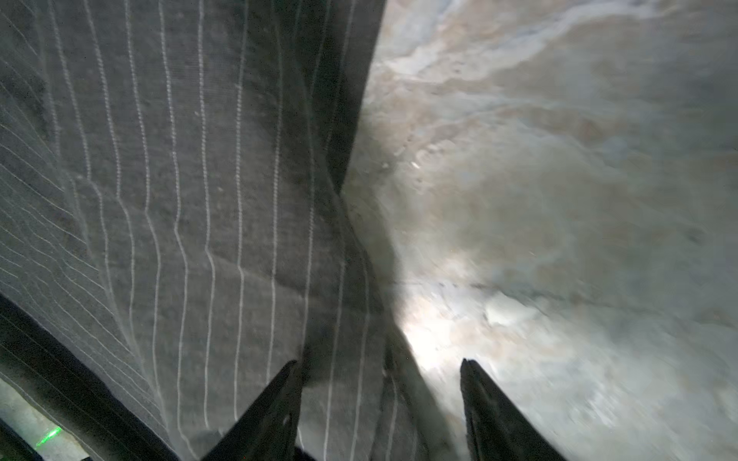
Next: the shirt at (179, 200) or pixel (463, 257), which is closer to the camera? the shirt at (179, 200)
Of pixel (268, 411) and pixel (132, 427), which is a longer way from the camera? pixel (132, 427)
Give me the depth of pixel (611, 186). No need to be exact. 0.09m
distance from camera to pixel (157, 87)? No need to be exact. 0.08m
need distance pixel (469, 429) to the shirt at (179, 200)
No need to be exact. 0.12m
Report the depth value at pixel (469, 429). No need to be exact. 0.08m
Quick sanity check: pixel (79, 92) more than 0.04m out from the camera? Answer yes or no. yes
